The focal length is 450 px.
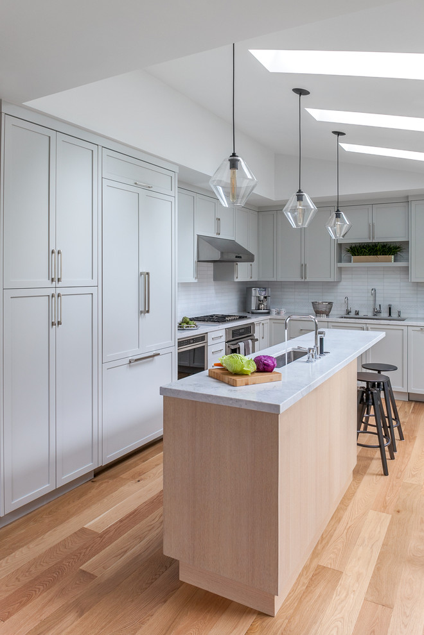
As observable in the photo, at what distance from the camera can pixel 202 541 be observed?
2.08m

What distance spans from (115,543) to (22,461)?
0.76 m

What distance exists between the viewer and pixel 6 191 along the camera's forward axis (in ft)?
8.43

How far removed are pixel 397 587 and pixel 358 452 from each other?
1833mm

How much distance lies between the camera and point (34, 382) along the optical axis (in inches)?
110

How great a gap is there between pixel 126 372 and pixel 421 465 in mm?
2477

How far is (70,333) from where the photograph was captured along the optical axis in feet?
9.97

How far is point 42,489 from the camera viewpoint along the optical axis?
114 inches

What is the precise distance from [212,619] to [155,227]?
2841 millimetres

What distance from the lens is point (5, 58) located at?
81.0 inches

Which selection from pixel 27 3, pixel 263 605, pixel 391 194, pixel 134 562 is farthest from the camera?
pixel 391 194

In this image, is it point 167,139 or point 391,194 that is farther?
point 391,194

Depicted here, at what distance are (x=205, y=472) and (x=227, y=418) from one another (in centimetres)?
29

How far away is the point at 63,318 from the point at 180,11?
193cm

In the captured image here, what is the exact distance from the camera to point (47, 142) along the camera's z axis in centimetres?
281

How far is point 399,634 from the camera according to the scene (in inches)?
73.1

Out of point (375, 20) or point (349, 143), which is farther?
point (349, 143)

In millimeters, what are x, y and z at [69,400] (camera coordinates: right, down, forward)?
(-971, 565, 3055)

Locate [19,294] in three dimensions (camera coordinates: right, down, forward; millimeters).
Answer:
(-1143, -139, 2672)

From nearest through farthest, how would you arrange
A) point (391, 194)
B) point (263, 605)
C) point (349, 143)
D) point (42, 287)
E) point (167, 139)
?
point (263, 605) → point (42, 287) → point (167, 139) → point (349, 143) → point (391, 194)

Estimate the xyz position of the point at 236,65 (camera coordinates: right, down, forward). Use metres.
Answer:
(0.17, -1.75, 3.11)

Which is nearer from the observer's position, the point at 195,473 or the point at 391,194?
the point at 195,473

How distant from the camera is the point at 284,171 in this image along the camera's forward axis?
5.95 metres
